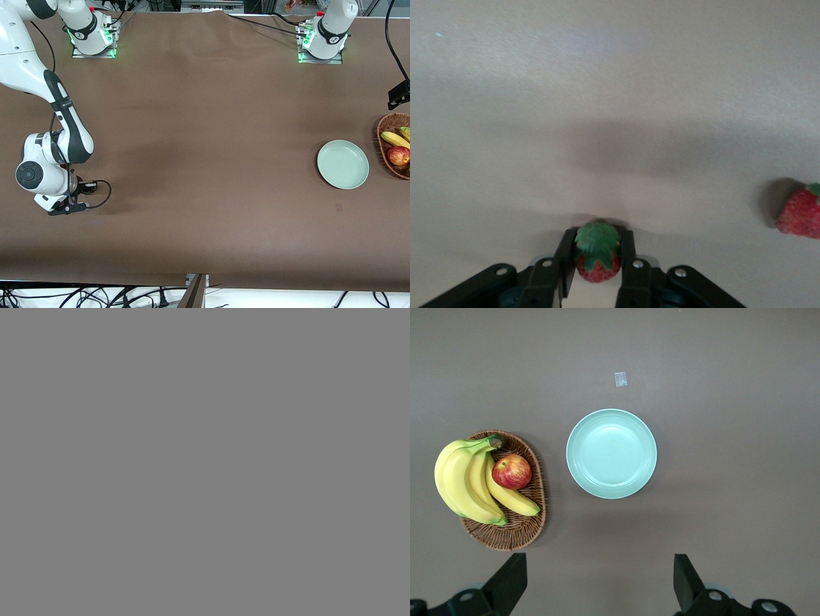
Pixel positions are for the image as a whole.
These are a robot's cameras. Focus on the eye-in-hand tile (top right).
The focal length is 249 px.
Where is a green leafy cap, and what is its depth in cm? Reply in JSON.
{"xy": [598, 255], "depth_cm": 13.3}
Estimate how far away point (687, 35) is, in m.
0.133
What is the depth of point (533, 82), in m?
0.138
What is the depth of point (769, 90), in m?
0.139
